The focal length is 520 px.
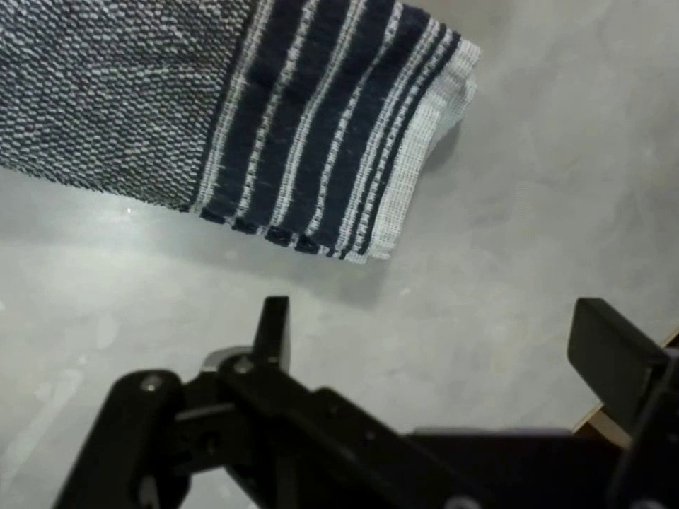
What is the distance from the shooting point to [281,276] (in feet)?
1.12

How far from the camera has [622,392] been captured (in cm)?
13.3

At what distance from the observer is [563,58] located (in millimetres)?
335

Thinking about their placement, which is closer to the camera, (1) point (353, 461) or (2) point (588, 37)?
(1) point (353, 461)

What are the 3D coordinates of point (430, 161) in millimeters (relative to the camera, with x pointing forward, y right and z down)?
(338, 59, -61)

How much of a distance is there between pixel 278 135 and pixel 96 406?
21.7cm

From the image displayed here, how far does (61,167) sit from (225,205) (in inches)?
2.93

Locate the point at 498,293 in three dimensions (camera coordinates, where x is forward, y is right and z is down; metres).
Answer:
(0.404, 0.123, 0.030)

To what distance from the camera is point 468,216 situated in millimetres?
365

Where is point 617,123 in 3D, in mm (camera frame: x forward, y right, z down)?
(367, 195, -92)

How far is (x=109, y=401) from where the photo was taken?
0.332ft

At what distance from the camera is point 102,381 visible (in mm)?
332

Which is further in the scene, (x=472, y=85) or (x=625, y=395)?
(x=472, y=85)

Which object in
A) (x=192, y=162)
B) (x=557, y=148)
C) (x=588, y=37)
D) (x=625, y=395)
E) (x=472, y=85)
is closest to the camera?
(x=625, y=395)

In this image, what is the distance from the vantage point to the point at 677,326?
48.0cm

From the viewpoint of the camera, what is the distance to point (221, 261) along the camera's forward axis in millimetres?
324

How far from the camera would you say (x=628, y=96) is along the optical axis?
0.36 m

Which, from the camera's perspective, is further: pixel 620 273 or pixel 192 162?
pixel 620 273

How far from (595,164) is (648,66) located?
0.07m

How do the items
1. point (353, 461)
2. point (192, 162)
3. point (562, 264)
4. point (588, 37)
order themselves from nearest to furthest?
point (353, 461) → point (192, 162) → point (588, 37) → point (562, 264)

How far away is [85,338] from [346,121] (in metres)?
0.20

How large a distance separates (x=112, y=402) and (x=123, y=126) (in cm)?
16.9

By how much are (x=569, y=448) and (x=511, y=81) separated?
28.8cm
